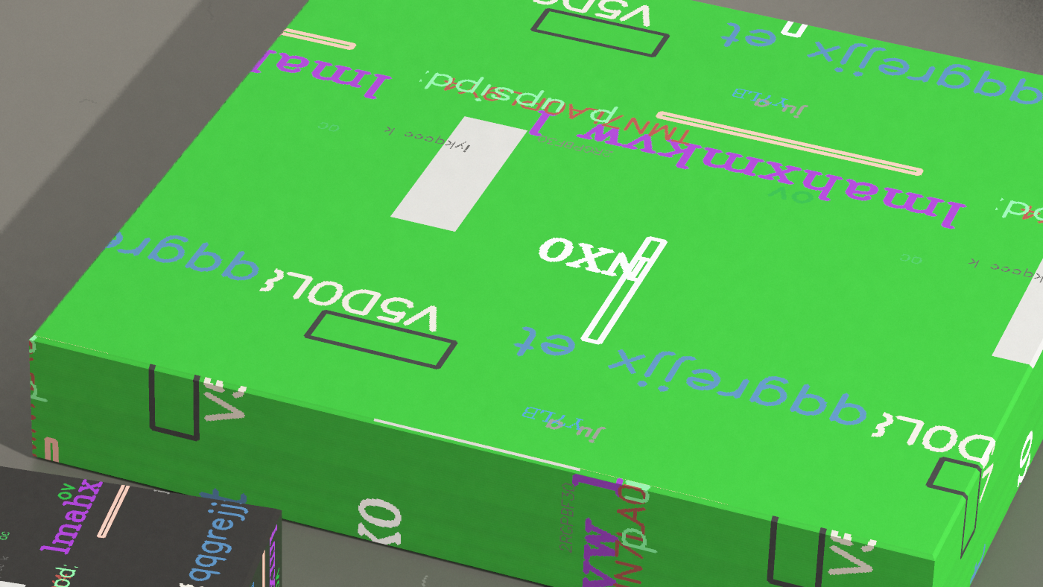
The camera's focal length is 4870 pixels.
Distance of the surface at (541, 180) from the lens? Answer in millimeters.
1031
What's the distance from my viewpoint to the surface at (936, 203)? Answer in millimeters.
1029
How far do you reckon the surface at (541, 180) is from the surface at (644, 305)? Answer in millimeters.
51
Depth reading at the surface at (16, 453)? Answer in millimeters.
996
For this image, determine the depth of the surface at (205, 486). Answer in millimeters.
982
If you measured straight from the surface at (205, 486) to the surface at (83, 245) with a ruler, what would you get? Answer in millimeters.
98
